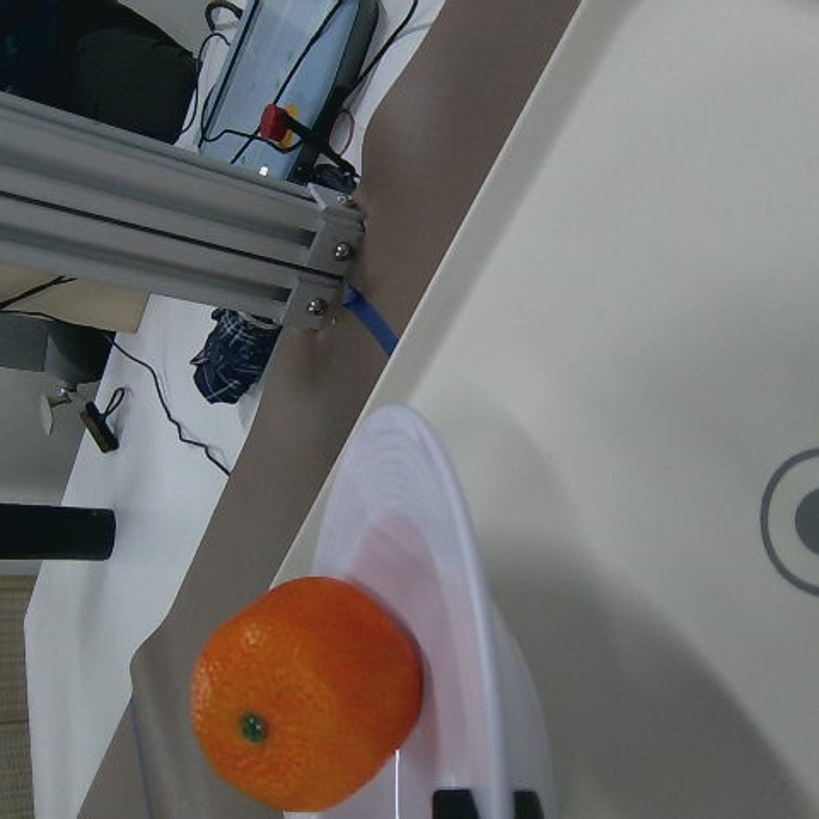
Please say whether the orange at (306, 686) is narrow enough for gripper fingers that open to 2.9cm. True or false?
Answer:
false
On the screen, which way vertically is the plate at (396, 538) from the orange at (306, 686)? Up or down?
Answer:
up
